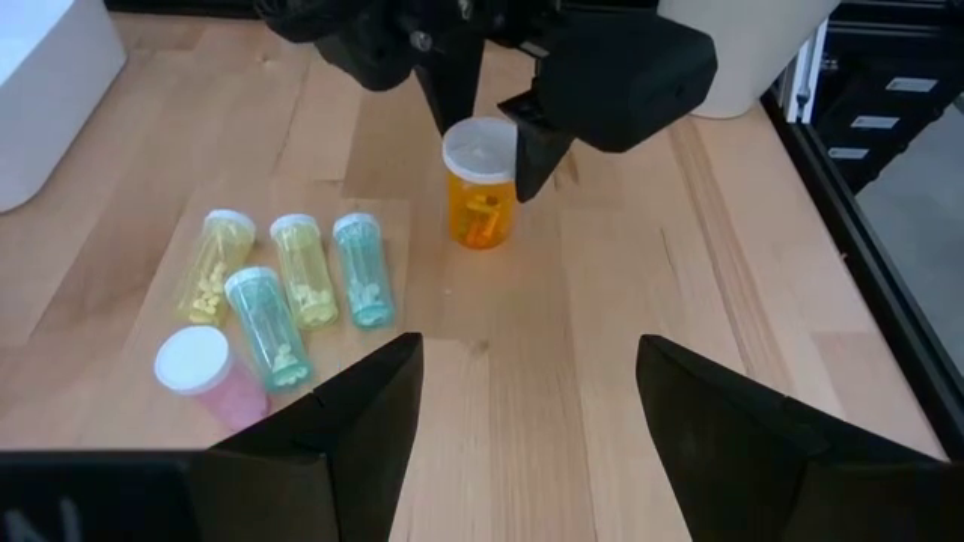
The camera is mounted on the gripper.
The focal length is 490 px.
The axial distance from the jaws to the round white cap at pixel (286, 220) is 16.7cm.
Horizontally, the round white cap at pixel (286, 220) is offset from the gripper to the left.
